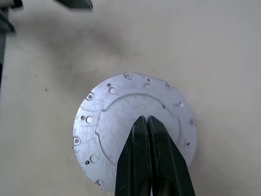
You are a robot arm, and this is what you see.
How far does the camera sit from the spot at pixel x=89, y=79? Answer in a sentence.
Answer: The distance between the lens and the spot at pixel x=89, y=79 is 209 millimetres.
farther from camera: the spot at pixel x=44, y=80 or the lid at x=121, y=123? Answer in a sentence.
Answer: From the camera's viewpoint, the farther of the spot at pixel x=44, y=80 and the lid at x=121, y=123 is the spot at pixel x=44, y=80.
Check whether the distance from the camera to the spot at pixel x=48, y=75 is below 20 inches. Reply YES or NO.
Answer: YES
